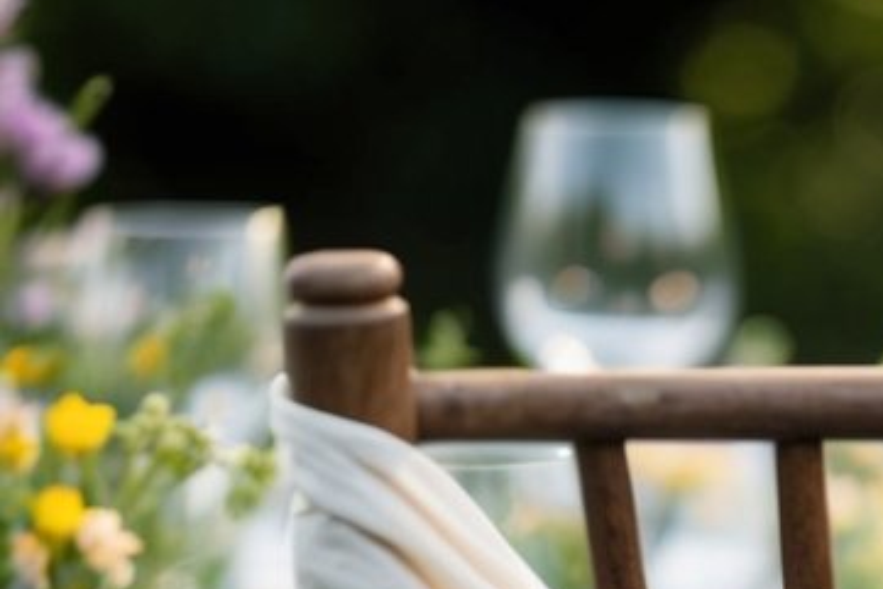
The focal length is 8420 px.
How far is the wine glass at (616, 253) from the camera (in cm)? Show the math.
Endpoints: (615, 101), (615, 371)
True size ≈ 8.6 cm
Size in the image = 371 - 101 = 270 px
Depth = focal length · true size / size in the image = 8420 · 8.6 / 270 = 268.2 cm
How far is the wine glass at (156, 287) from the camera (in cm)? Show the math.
Endpoints: (225, 205), (225, 440)
True size ≈ 7.2 cm
Size in the image = 440 - 205 = 235 px
Depth = focal length · true size / size in the image = 8420 · 7.2 / 235 = 258.0 cm
